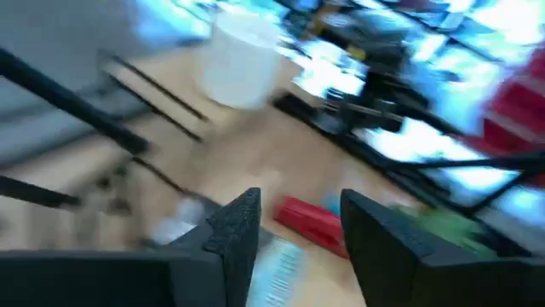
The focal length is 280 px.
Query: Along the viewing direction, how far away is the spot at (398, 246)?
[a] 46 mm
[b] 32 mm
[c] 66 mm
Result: c
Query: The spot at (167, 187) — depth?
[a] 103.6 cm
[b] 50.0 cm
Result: b
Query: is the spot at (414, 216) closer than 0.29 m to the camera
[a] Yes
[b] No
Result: b
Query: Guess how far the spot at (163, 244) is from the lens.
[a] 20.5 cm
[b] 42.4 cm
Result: b
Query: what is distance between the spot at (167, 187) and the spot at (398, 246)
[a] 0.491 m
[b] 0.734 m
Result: a
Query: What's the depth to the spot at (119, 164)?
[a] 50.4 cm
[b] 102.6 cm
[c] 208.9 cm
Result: a
